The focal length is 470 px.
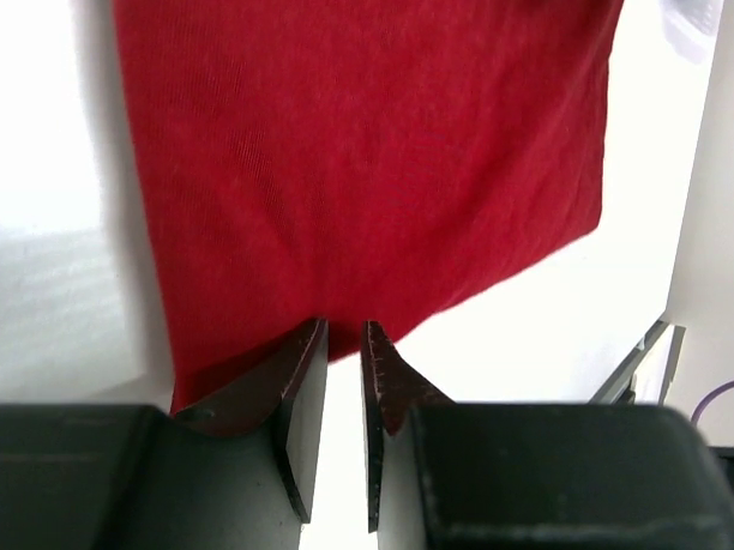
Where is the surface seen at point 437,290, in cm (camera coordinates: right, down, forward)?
(2.9, 0.7, 19.7)

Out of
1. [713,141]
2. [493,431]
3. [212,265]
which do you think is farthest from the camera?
[713,141]

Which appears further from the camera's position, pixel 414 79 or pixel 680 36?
pixel 680 36

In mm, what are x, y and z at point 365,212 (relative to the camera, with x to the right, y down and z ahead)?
(-1, -21, 159)

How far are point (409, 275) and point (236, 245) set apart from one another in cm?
7.9

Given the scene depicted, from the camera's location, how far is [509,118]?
21.2cm

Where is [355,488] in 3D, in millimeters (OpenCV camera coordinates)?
(-5, 87, 190)

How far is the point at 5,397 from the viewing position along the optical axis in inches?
3.63

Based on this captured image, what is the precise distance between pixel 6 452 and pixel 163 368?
9.0cm

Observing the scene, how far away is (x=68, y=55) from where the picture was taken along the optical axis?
0.088m

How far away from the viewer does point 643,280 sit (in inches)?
19.69

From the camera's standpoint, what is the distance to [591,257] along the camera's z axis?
355 mm

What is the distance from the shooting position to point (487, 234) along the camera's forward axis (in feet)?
0.714

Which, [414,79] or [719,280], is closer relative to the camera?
[414,79]

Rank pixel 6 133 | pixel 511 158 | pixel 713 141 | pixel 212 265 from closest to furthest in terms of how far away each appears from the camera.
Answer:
pixel 6 133 → pixel 212 265 → pixel 511 158 → pixel 713 141

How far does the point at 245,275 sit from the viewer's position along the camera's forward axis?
0.419 feet

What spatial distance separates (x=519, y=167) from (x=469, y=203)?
4.2 cm

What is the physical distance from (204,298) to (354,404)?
0.081m

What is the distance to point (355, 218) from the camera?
15.6cm

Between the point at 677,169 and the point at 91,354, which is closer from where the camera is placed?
the point at 91,354

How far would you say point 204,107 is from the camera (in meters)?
0.110

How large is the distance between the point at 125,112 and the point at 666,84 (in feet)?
1.508

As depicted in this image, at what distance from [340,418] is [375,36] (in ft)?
0.428
